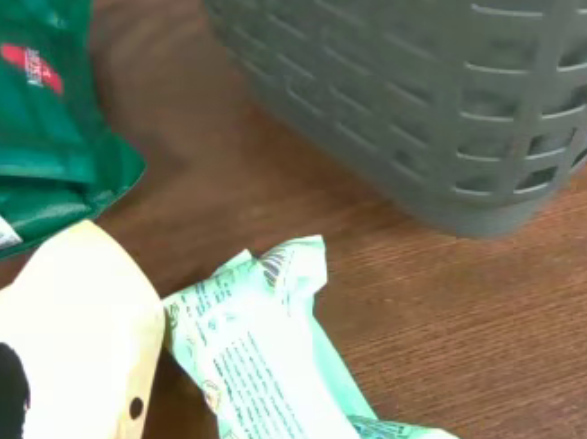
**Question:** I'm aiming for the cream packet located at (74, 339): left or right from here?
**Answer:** Easy: left.

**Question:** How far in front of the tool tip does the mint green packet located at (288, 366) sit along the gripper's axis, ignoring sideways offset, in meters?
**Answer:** The mint green packet located at (288, 366) is 0.074 m ahead.

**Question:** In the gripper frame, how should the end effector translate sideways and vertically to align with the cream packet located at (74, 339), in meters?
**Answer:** The alignment correction needed for the cream packet located at (74, 339) in the gripper frame is 0.097 m left and 0.076 m down.

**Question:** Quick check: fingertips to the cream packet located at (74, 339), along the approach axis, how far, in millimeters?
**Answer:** 91 mm or so.

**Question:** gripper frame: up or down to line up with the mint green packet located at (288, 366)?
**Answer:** In the gripper frame, the vertical direction toward the mint green packet located at (288, 366) is down.

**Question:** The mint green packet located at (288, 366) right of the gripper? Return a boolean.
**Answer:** False

